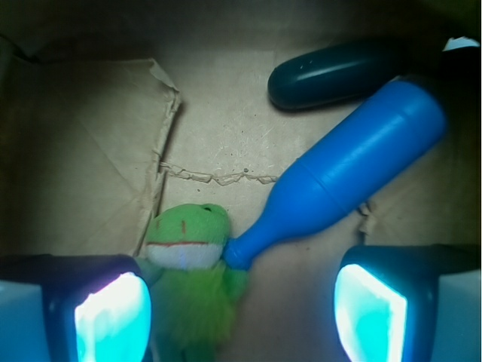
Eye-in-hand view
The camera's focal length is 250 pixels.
### For a loop over y counting down from height-1 in top-left-origin pixel coordinates, which is reached first, the blue bottle toy or the green animal?
The green animal.

### Is the right half of the image free of the blue bottle toy?
No.

### In a y-up frame laid over the photo, is the y component of the offset vector from the green animal toward the blue bottle toy positive or negative?
Positive.

### Which way should I push the green animal to get it farther from the blue bottle toy: right or left, from the camera's view?
Left.

